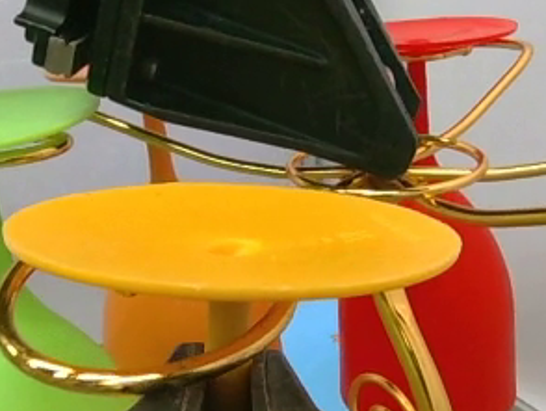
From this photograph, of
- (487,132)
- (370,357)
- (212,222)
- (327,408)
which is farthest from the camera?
(487,132)

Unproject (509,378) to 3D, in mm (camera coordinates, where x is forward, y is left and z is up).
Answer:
(324, -106, -77)

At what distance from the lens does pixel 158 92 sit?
0.193 m

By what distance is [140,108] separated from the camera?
192mm

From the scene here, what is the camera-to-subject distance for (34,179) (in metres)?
0.749

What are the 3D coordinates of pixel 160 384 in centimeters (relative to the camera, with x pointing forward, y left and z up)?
(11.1, 1.7, -2.8)

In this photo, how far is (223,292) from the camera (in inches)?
3.90

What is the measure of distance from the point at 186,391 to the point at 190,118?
98 millimetres

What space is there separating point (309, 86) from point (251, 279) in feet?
0.328

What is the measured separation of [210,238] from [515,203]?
1.779 feet

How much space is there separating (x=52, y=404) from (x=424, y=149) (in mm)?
135

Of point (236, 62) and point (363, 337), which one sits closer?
point (236, 62)

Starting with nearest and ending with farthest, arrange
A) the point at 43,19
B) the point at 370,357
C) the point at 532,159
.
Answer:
1. the point at 43,19
2. the point at 370,357
3. the point at 532,159

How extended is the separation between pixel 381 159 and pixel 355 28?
36mm

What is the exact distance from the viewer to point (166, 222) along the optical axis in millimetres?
128

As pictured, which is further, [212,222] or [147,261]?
[212,222]

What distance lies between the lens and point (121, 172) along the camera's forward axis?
791 mm

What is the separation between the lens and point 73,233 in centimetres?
11.7

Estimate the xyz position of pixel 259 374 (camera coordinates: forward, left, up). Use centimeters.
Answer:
(12.0, 0.2, -2.8)

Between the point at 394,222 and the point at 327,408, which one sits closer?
the point at 394,222

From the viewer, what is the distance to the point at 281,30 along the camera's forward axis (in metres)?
0.187

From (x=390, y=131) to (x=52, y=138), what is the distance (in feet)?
0.286

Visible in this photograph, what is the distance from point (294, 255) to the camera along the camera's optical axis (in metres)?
0.114
